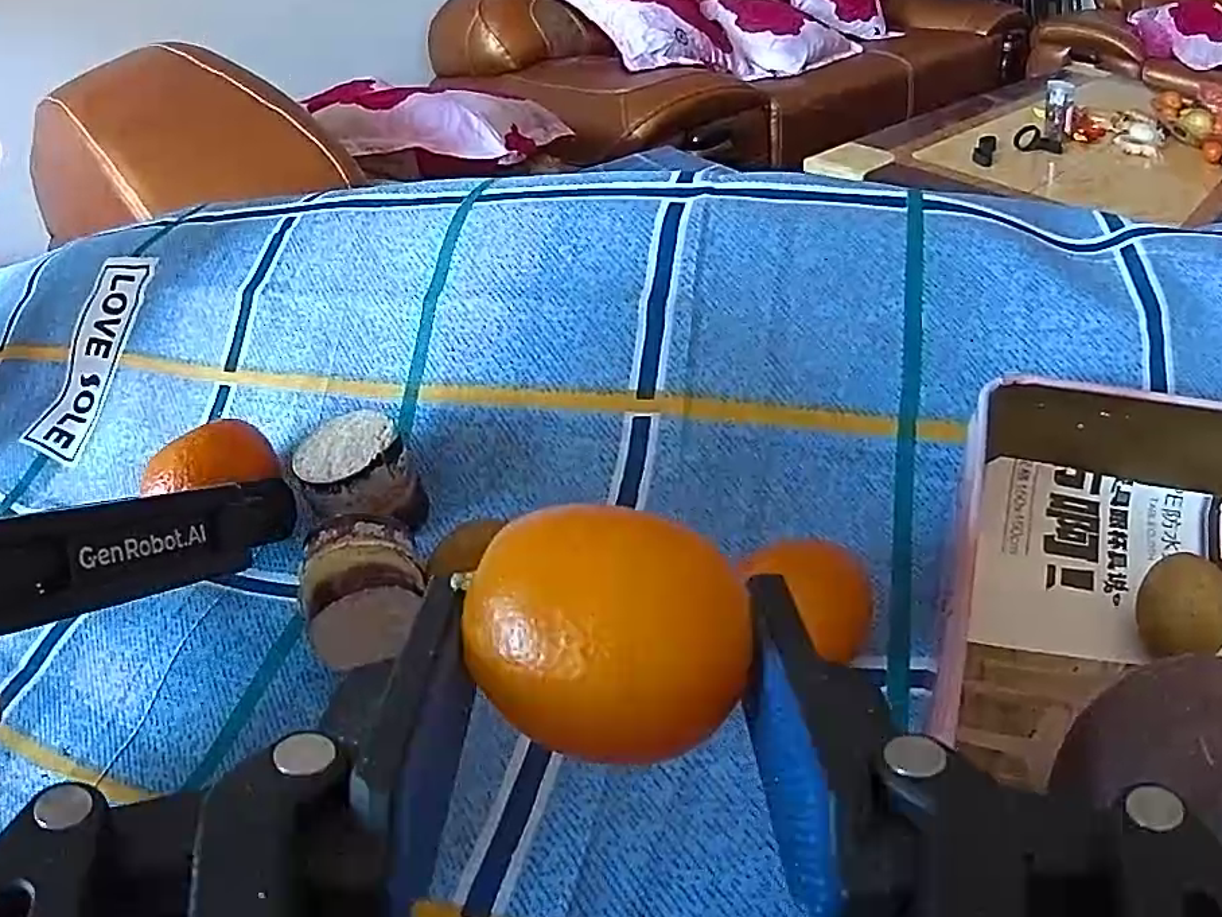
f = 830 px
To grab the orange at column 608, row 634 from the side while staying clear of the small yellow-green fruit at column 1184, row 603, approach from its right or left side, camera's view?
Left

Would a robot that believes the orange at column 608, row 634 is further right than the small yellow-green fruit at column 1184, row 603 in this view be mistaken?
Yes

